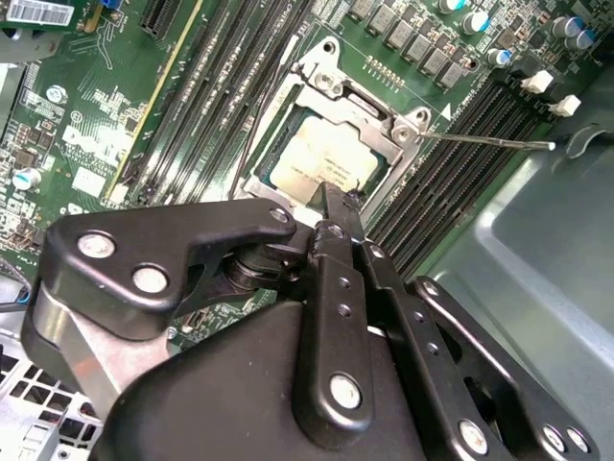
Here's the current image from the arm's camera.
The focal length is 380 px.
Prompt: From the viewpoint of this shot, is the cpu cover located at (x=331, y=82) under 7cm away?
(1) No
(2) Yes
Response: (1)

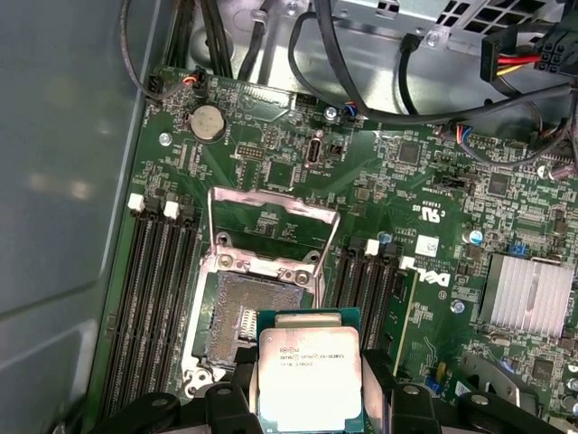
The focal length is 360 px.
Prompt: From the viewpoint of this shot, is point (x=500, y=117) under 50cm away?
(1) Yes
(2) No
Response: (1)

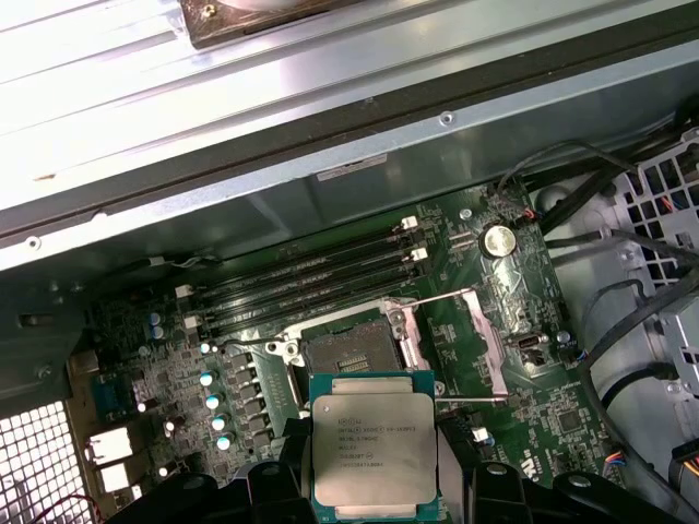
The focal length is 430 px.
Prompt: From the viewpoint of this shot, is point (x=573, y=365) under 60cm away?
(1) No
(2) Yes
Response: (2)

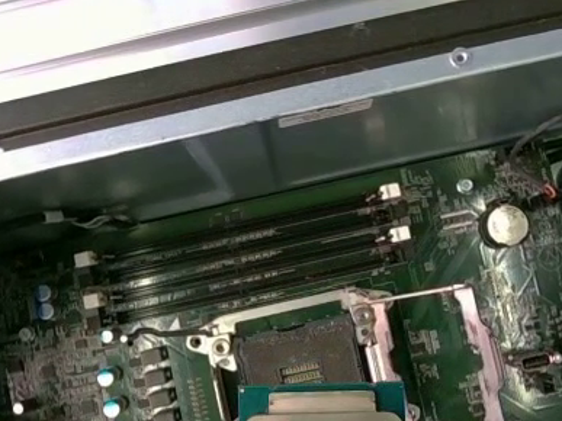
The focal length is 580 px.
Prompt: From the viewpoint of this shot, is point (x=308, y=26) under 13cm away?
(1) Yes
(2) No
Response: (2)

